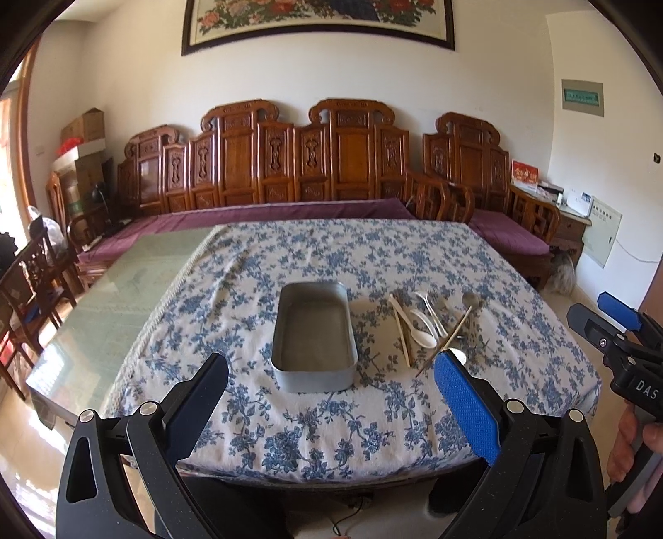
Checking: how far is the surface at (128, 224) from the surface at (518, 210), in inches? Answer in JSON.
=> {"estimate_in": 105.9}
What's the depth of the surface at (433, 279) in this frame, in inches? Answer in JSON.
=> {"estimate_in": 23.4}
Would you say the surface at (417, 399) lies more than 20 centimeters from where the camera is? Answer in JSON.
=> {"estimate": true}
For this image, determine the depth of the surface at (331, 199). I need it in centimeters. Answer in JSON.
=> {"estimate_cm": 148.6}
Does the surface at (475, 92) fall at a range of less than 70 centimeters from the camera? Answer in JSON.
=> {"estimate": false}
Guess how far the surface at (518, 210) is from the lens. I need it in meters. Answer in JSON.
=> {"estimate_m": 1.340}
